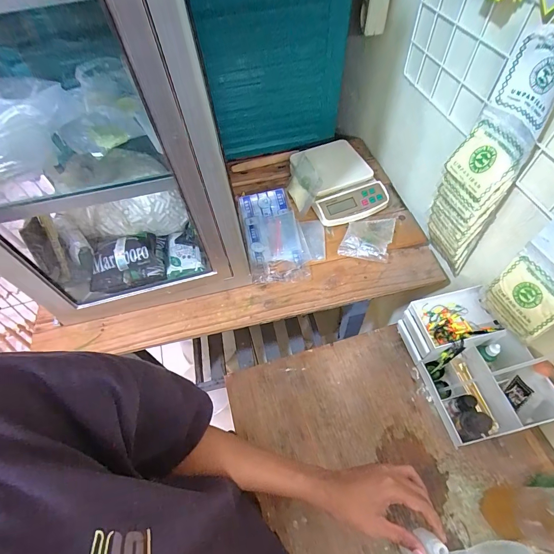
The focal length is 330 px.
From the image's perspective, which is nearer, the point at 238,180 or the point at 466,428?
the point at 466,428

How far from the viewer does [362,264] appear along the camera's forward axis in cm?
64.1

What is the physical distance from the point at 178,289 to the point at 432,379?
488 millimetres

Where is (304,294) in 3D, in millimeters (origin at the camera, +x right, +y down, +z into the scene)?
(52, 33, 618)

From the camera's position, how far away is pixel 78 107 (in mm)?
529

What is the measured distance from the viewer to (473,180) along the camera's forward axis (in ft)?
1.557

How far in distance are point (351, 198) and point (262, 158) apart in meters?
0.276

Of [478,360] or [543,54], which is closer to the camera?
[543,54]

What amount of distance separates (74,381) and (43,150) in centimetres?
41.8

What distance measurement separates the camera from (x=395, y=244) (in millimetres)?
654

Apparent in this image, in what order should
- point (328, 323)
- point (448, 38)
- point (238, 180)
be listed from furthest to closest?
point (328, 323) → point (238, 180) → point (448, 38)

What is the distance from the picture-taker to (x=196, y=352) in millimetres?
1093

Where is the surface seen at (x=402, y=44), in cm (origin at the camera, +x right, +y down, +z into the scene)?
(22.7, -42.0, 58.8)

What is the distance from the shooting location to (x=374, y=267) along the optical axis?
2.083 ft

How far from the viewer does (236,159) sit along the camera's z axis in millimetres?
836

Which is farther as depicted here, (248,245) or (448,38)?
(248,245)

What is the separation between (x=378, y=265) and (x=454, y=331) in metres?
0.174

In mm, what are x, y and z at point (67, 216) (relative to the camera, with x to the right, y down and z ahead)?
(-384, -110, 596)

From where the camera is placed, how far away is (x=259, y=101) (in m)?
0.762

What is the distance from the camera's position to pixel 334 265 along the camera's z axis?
0.648 metres

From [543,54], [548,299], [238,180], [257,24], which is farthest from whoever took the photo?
[238,180]

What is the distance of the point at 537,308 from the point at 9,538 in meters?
0.571

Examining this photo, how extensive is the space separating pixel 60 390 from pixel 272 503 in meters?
0.419
